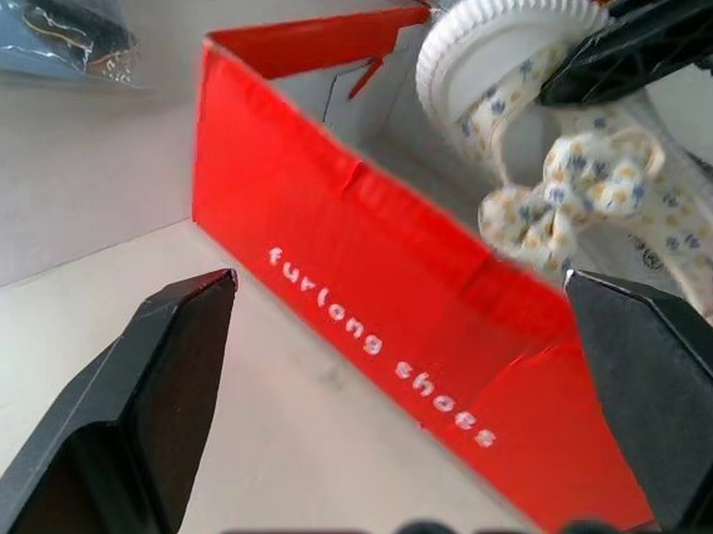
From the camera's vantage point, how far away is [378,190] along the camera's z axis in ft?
0.50

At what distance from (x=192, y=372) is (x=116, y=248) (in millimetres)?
168

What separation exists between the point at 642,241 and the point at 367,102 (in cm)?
16.2

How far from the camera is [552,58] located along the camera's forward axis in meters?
0.18

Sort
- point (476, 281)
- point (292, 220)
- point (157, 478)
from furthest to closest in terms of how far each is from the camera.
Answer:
point (292, 220) > point (476, 281) > point (157, 478)

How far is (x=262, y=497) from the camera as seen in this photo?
0.17 meters

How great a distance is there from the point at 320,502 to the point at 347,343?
6.1cm

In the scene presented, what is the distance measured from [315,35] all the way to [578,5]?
3.99 inches

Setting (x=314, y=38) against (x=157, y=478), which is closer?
(x=157, y=478)

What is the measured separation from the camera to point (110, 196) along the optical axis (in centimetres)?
23.9

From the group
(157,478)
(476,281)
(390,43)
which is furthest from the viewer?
(390,43)

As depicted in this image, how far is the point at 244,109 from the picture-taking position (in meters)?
0.17

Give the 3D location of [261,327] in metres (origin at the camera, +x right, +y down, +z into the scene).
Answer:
(-0.041, 0.026, 0.213)

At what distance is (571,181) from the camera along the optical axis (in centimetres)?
15.9

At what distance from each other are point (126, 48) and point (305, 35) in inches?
6.08

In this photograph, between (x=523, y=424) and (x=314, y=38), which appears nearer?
(x=523, y=424)

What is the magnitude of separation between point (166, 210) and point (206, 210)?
3.0 cm

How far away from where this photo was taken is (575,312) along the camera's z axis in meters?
0.10

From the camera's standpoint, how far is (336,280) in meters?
0.19

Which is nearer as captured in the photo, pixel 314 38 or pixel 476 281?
pixel 476 281

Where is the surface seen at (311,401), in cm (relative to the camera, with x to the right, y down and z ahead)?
(-1.8, 5.3, 19.5)

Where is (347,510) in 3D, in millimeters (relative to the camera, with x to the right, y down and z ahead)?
(-3, 87, 174)

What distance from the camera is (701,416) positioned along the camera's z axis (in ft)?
0.21
